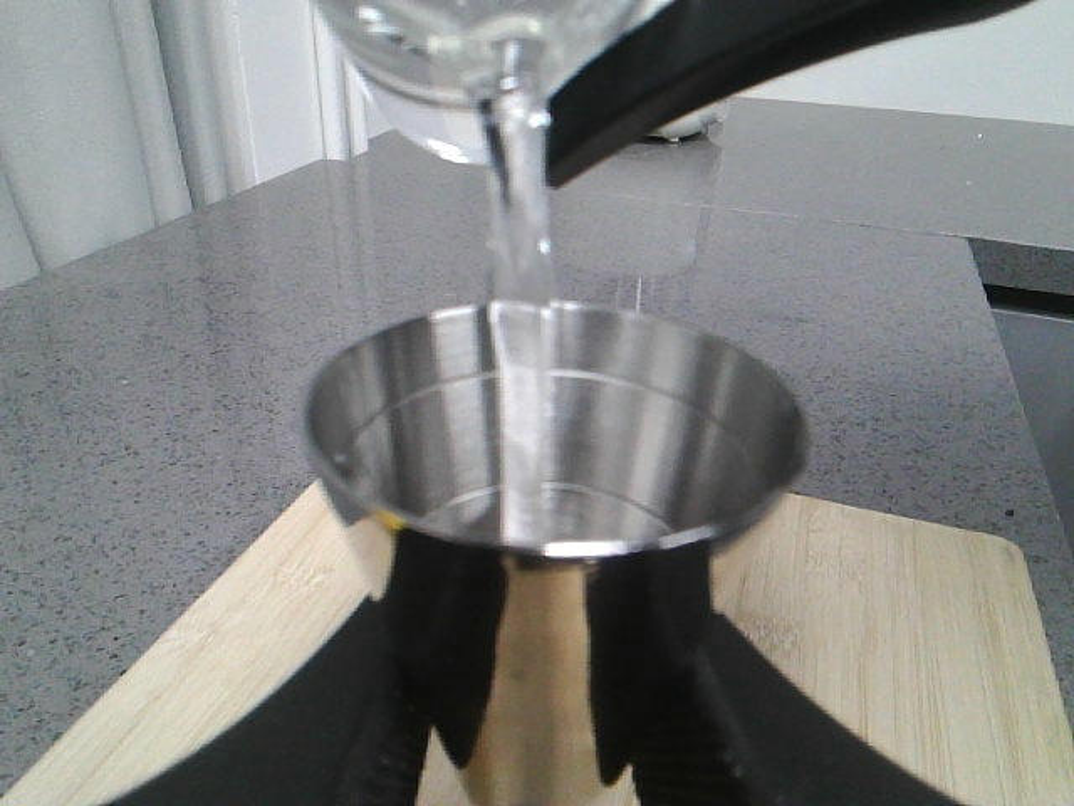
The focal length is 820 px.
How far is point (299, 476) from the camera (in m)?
0.38
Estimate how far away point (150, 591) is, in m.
0.31
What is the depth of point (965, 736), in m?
0.25
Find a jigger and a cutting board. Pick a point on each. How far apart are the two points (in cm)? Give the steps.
Jigger: pixel (542, 647), depth ≈ 6.3 cm
Cutting board: pixel (903, 622), depth ≈ 28.9 cm
Gap in the image plane ≈ 14.2 cm
Depth gap = 28.9 − 6.3 = 22.6 cm
Straight-line distance = √(gap in the image plane² + depth gap²) = √(14.2² + 22.6²) = 26.7 cm
